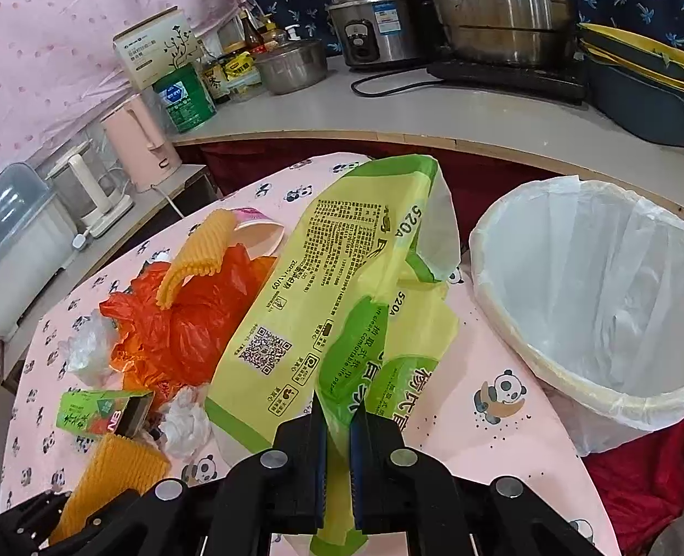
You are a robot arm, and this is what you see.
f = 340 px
Of the spot at pixel column 398, row 548 and the spot at pixel column 96, row 230, the one in front from the camera's view is the spot at pixel column 398, row 548.
The distance from the camera to the spot at pixel column 495, row 215 is 28.4 centimeters.
The spot at pixel column 495, row 215 and the spot at pixel column 313, row 81 are 66.8 centimeters apart.
In this image, the depth of the spot at pixel column 321, row 151 is roughly 54.8 centimeters.
The real-world distance between the spot at pixel column 321, row 151 and the spot at pixel column 96, row 230 is approximately 58.0 centimeters.
